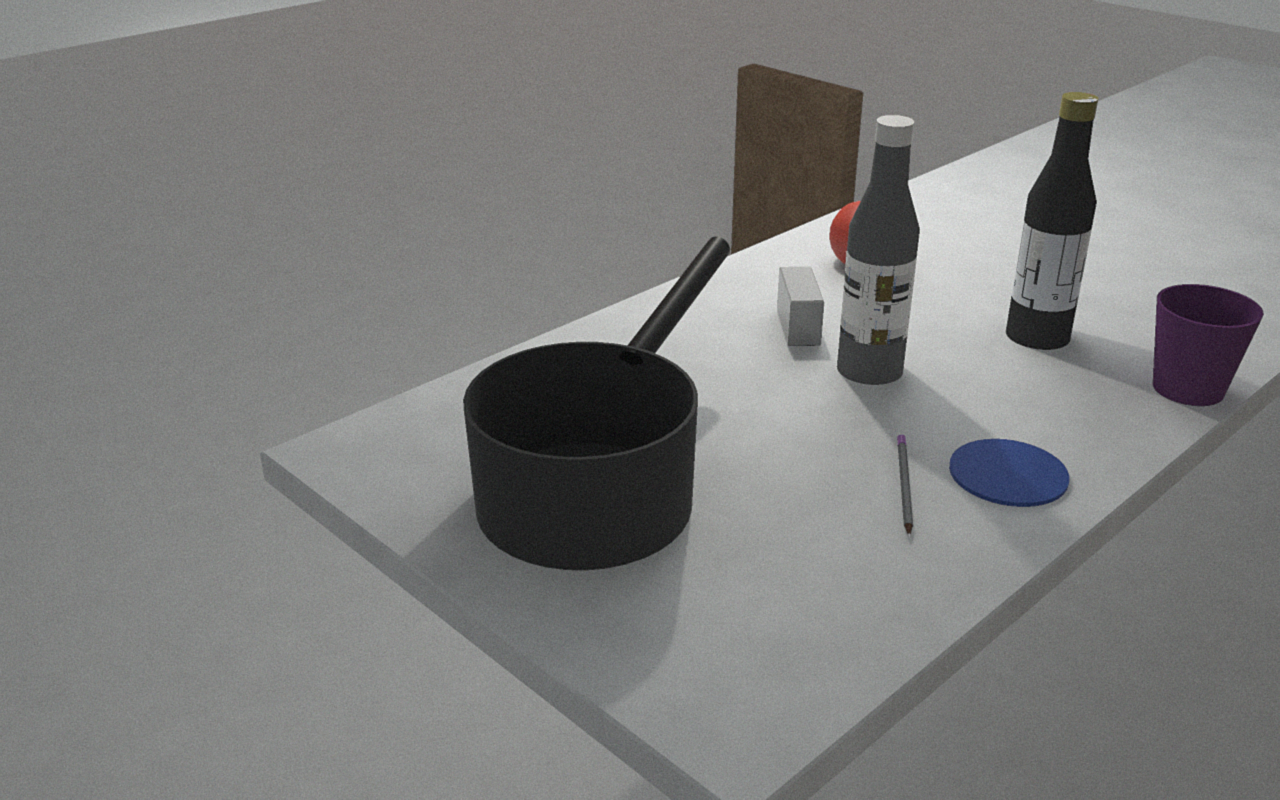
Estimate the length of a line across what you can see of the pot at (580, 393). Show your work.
True size ≈ 16.8 cm
Endpoints: (474, 378), (696, 411)
Size in the image = √((696 - 474)² + (411 - 378)²) = 224 px
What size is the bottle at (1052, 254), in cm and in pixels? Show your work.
True size ≈ 23.5 cm
Endpoints: (1037, 348), (1079, 92)
Size in the image = √((1079 - 1037)² + (348 - 92)²) = 259 px
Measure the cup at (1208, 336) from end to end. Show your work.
True size ≈ 10.8 cm
Endpoints: (1205, 405), (1211, 286)
Size in the image = √((1211 - 1205)² + (405 - 286)²) = 119 px
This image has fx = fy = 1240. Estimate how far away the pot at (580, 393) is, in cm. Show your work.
Distance = focal length · true size / size in the image = 1240 · 16.8 / 224 = 93.0 cm
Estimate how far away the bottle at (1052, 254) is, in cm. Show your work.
Distance = focal length · true size / size in the image = 1240 · 23.5 / 259 = 112.5 cm
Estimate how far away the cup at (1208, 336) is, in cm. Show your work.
Distance = focal length · true size / size in the image = 1240 · 10.8 / 119 = 112.5 cm
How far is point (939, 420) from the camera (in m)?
1.052
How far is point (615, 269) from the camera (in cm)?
295.4
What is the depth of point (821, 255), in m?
1.352
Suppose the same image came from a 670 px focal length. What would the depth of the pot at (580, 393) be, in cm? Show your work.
Distance = focal length · true size / size in the image = 670 · 16.8 / 224 = 50.2 cm
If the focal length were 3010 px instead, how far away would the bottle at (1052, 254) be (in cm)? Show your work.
Distance = focal length · true size / size in the image = 3010 · 23.5 / 259 = 273.1 cm
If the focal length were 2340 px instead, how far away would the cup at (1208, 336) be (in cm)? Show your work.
Distance = focal length · true size / size in the image = 2340 · 10.8 / 119 = 212.4 cm
